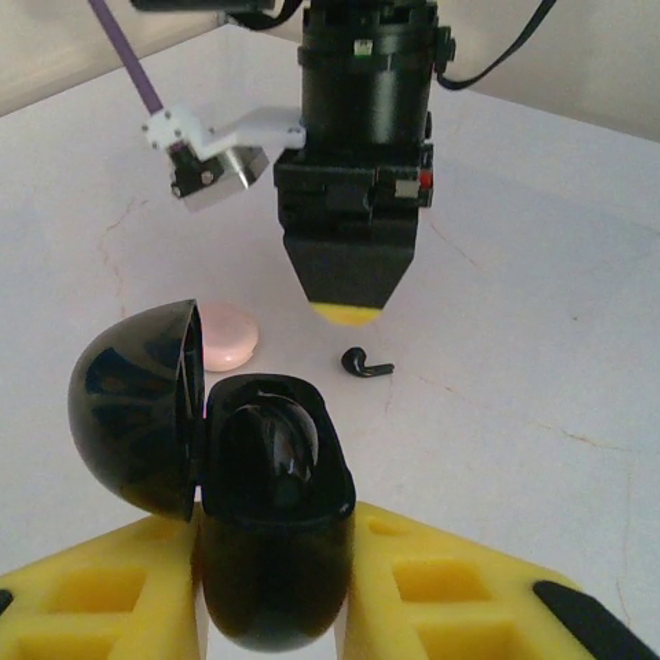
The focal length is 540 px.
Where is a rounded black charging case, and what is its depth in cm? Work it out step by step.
Location: (260, 453)
Edge pixels: (116, 323), (343, 602)
Size in pixels = √((343 − 116)² + (602 − 323)²) = 360 px
True size ≈ 4.8 cm
Distance = focal length × true size / size in pixels = 540 × 4.8 / 360 = 7.2 cm
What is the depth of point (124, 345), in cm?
7.1
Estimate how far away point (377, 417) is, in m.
0.307
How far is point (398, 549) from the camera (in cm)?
6.9
